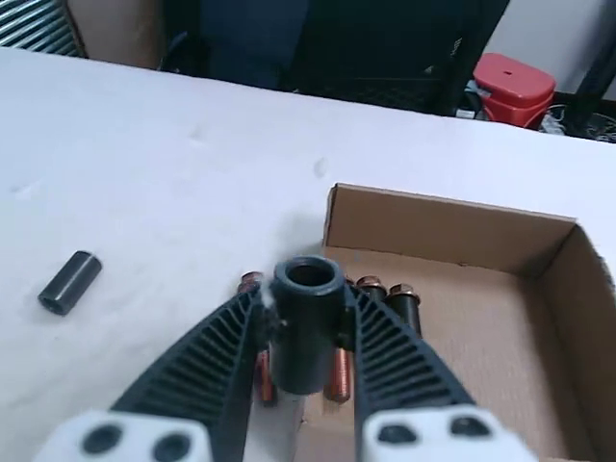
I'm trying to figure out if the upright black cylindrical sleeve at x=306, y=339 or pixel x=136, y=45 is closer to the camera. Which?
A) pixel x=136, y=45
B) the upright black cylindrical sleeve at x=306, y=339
B
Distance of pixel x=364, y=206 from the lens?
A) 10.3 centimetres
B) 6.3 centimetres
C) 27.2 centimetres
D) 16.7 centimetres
C
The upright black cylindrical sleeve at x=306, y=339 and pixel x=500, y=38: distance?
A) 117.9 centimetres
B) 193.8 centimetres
B
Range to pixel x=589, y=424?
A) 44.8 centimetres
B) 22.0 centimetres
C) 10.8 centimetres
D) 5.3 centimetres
B
